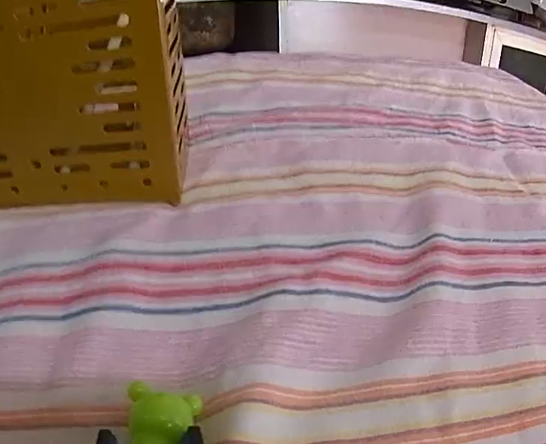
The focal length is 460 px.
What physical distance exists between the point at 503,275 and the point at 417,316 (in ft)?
0.197

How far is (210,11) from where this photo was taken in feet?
3.229

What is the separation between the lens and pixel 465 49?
46.30 inches

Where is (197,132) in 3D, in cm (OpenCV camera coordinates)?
(-4.6, -5.8, 29.1)

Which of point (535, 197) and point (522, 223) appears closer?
point (522, 223)

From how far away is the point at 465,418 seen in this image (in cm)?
14.0

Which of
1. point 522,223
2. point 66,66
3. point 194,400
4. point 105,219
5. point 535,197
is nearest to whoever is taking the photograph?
point 194,400

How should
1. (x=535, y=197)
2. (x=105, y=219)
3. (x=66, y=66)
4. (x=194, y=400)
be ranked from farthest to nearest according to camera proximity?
(x=535, y=197), (x=105, y=219), (x=66, y=66), (x=194, y=400)

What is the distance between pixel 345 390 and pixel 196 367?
0.051 meters

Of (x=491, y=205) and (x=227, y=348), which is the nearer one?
(x=227, y=348)

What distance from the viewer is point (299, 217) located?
0.219 m

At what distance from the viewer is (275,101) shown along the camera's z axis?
0.326m

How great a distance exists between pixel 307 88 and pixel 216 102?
74mm

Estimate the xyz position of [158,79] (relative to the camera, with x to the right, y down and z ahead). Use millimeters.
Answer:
(-47, -65, 197)

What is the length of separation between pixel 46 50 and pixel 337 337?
6.71 inches

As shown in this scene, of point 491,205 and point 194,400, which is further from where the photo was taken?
point 491,205

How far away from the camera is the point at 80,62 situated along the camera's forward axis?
0.187 metres

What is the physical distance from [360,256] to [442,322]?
0.046 m

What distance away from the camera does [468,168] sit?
279 mm

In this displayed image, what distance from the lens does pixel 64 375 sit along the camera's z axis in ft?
0.459

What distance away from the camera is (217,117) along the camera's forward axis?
12.03 inches

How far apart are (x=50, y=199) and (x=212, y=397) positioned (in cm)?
14.9

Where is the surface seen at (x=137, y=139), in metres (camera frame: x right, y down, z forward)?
(-0.062, -0.041, 0.213)
